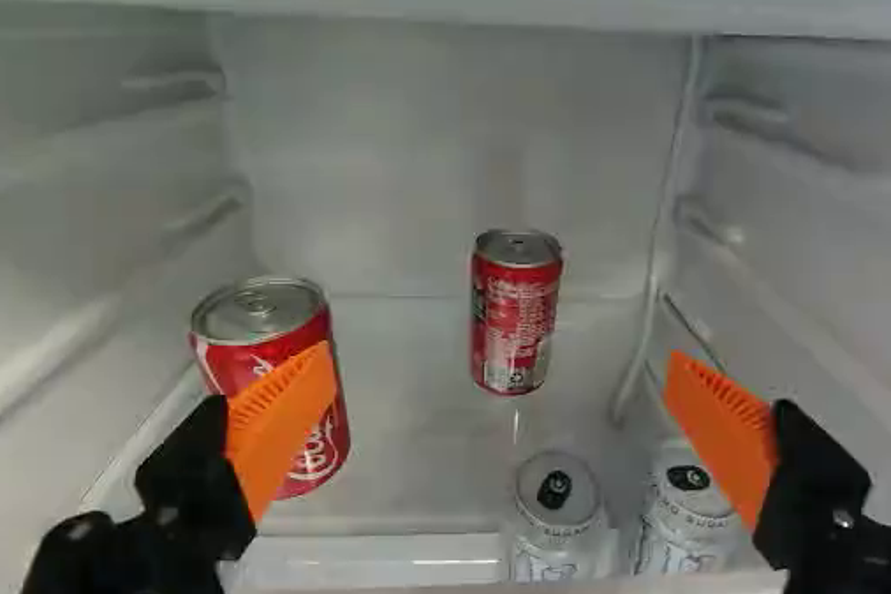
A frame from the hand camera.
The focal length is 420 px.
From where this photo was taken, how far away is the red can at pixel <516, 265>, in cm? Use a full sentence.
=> Looking through the camera, the red can at pixel <516, 265> is about 24.3 cm away.
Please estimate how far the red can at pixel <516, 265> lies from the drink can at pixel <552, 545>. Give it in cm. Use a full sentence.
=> distance from the red can at pixel <516, 265> to the drink can at pixel <552, 545> is roughly 15.4 cm
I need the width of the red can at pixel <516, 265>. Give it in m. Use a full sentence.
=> To fit around the red can at pixel <516, 265>, the fingers should spread 0.052 m.
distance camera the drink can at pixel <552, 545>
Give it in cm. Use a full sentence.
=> The z-distance from the camera to the drink can at pixel <552, 545> is 22.7 cm.
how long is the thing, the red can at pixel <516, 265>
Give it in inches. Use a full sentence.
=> Physically, the red can at pixel <516, 265> is about 4.3 in in length.
